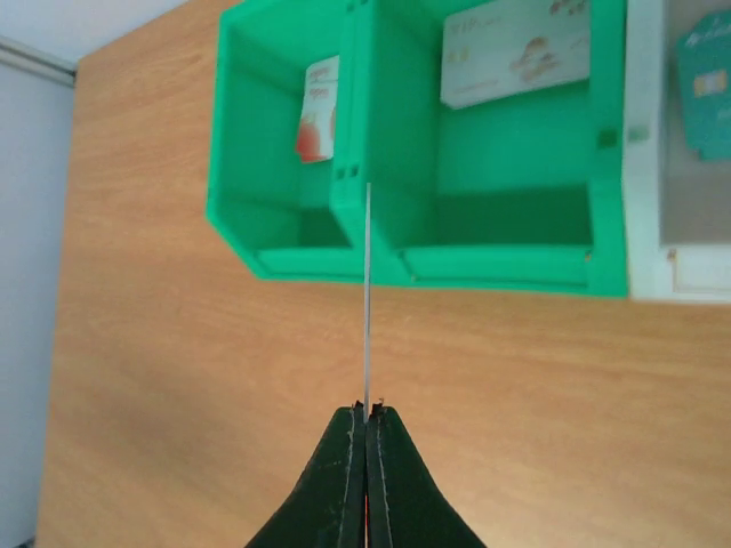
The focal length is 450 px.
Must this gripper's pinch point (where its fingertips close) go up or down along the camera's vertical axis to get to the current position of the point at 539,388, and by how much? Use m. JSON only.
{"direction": "down", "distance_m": 0.030}

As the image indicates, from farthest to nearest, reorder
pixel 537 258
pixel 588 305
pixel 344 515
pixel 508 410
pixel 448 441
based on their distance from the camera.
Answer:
pixel 448 441 > pixel 508 410 > pixel 588 305 > pixel 537 258 > pixel 344 515

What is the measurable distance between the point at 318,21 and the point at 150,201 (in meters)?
0.30

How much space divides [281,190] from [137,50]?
35.4 centimetres

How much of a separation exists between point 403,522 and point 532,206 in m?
0.22

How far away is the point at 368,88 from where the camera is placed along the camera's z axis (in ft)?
0.73

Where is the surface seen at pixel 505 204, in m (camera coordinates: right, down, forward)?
(0.081, -0.037, 0.255)

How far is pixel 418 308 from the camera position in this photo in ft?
0.94

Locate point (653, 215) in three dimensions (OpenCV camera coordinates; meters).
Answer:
(0.104, -0.020, 0.158)

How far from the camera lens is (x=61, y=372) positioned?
61.0cm

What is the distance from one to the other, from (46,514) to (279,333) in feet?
1.74

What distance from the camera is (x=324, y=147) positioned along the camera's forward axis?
12.97 inches

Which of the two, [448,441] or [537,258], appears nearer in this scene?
[537,258]

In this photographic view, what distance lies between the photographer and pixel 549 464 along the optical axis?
236mm

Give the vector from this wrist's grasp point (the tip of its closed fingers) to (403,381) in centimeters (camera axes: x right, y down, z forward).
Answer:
(2.6, 3.8, 19.6)

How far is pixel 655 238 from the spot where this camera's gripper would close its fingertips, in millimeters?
136

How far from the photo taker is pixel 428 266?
0.782ft

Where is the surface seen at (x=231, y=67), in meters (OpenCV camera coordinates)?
(-0.088, -0.136, 0.298)

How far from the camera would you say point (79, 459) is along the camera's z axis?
22.20 inches

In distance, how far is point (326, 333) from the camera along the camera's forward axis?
333 millimetres

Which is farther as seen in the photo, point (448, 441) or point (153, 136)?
point (153, 136)

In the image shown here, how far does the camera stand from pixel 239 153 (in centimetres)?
30.6

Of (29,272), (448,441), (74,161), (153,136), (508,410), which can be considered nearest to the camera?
(508,410)

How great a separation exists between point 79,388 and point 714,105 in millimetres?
680

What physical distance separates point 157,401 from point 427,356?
324 millimetres

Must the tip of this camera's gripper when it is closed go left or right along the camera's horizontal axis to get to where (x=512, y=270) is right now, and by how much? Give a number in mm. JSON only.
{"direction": "right", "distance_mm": 71}

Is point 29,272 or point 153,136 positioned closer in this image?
point 153,136
